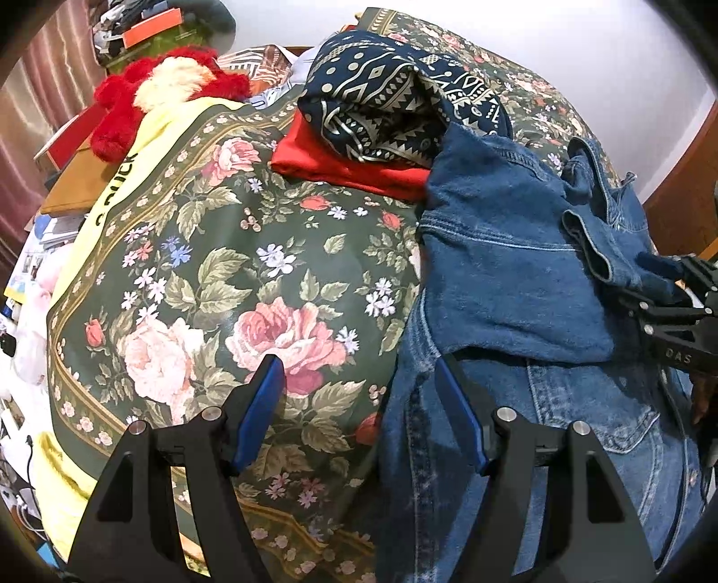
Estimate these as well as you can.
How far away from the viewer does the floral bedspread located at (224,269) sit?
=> Roughly 0.147 metres
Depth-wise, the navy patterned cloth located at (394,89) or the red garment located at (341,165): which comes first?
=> The navy patterned cloth
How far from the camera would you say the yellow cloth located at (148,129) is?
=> Roughly 0.224 metres
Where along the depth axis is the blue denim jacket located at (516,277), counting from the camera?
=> Roughly 0.166 metres
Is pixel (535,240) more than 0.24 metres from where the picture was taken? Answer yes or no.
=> No
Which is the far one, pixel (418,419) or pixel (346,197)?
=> Pixel (346,197)
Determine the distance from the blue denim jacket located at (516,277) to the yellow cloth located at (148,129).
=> Roughly 0.423 metres
